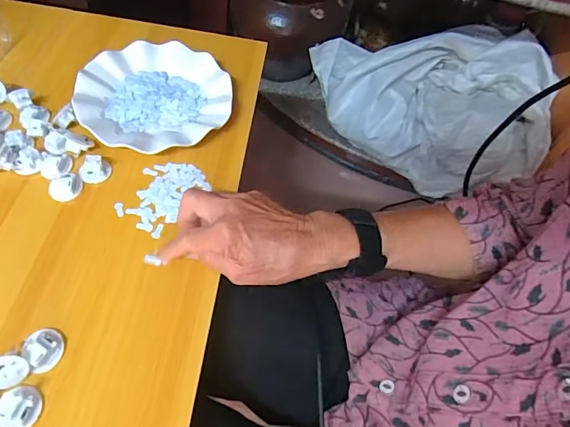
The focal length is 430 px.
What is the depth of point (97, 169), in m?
0.46
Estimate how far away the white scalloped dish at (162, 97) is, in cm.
53.7
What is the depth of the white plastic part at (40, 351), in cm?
35.1
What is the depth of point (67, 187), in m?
0.45
